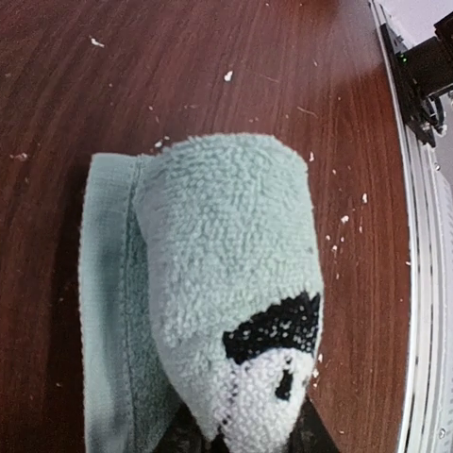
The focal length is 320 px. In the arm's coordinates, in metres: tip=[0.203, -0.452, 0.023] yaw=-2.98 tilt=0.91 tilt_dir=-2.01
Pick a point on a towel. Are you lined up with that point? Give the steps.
Towel: at (217, 208)
Going straight down, the gripper lands at: (246, 400)
Gap right in the image ≈ -0.027 m
Gap up in the image ≈ 0.050 m
Image right, in the arm's axes = (cos(yaw), sin(yaw)) = (cos(-2.98), sin(-2.98)) = (-0.987, -0.161)
Image up, in the arm's axes = (-sin(yaw), cos(yaw)) = (0.161, -0.987)
Move = gap right × image right + gap up × image up = -0.027 × (-0.987, -0.161) + 0.050 × (0.161, -0.987) = (0.035, -0.045) m
New position = tip + move = (0.203, -0.452) + (0.035, -0.045) = (0.238, -0.497) m
Distance to move = √(0.035² + (-0.045)²) = 0.057 m
Lined up (within 0.02 m)? 0.057 ≥ 0.02, so no
